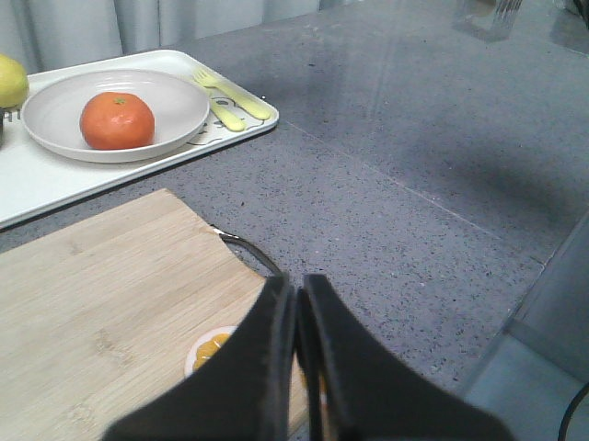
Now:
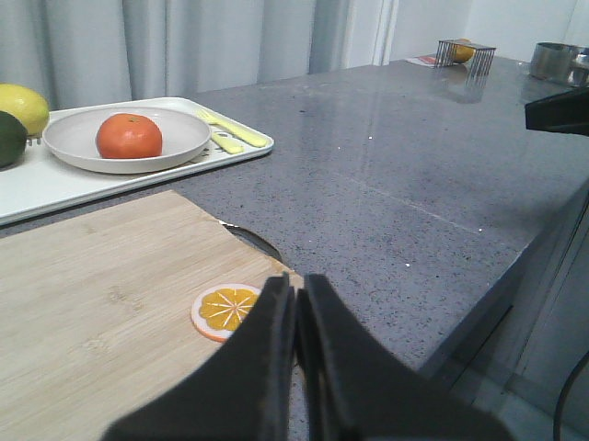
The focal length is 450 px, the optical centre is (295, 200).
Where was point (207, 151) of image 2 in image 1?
[205, 126]
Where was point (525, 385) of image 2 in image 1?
[524, 330]
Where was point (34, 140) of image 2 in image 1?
[14, 113]
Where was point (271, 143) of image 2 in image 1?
[276, 117]
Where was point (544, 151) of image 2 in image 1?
[577, 119]
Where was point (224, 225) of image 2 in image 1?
[222, 237]
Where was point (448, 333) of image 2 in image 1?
[464, 380]
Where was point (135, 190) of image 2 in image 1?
[127, 183]
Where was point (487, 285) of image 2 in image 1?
[508, 312]
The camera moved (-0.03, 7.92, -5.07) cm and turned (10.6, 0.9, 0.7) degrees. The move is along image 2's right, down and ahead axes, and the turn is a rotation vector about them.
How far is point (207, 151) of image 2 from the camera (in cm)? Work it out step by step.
In image 1: (205, 126)
Lens distortion: small
Corrected for the turn = (205, 126) rotated by (-10.6, -0.9, -0.7) degrees = (198, 211)
Parallax in y = 211 - 151 = 60 px
Pixels from centre = 211 - 200 = 11 px
Depth = (focal length * move down - pixels from centre * move ahead) / parallax = (450 * 7.92 - 11 * (-5.07)) / 60 = (3564 - (-55.77)) / 60 = 3619.77 / 60 = 60.3 cm
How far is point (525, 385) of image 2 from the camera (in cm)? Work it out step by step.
In image 1: (524, 330)
Lens distortion: small
Corrected for the turn = (524, 330) rotated by (-10.6, -0.9, -0.7) degrees = (534, 422)
Parallax in y = 422 - 385 = 37 px
Pixels from centre = 422 - 200 = 222 px
Depth = (focal length * move down - pixels from centre * move ahead) / parallax = (450 * 7.92 - 222 * (-5.07)) / 37 = (3564 - (-1125.54)) / 37 = 4689.54 / 37 = 126.7 cm
